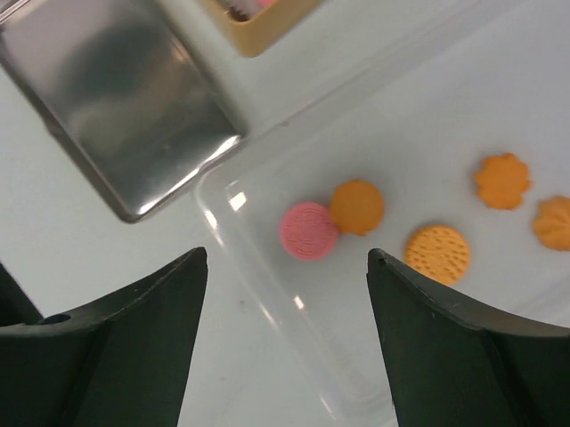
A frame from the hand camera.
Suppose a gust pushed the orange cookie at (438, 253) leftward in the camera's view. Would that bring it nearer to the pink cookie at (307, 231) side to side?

Yes.

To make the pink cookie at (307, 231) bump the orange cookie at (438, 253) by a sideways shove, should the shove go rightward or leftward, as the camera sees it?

Rightward.

